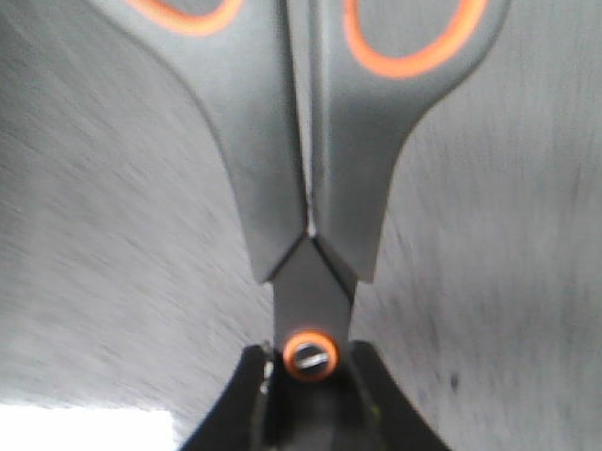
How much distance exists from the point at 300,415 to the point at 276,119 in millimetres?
52

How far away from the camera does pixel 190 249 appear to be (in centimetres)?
31.5

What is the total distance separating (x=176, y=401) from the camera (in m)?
0.300

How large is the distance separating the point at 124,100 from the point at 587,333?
0.285 meters

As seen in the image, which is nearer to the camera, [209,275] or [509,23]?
[209,275]

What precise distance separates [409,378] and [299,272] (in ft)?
0.745

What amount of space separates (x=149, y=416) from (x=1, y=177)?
0.491 ft

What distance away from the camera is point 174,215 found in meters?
0.318

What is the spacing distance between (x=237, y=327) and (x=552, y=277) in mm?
175

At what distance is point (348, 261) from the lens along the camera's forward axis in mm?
99

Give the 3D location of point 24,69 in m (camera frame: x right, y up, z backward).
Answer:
(-0.154, 0.087, -0.329)

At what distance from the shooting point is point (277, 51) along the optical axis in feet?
0.281

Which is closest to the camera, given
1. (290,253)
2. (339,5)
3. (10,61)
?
(339,5)

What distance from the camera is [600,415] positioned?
0.311 m

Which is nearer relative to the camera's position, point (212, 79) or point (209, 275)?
point (212, 79)

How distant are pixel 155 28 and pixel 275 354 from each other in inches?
2.34

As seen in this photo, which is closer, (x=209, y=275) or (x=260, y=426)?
(x=260, y=426)

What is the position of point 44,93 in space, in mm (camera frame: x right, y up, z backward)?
(-142, 73, -327)

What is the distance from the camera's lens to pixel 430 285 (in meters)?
0.319

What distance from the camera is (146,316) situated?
307mm

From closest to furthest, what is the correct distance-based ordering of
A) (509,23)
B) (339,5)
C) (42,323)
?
(339,5) < (42,323) < (509,23)

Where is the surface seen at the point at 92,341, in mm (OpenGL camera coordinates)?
(-107, -60, -302)

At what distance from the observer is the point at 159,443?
0.295m
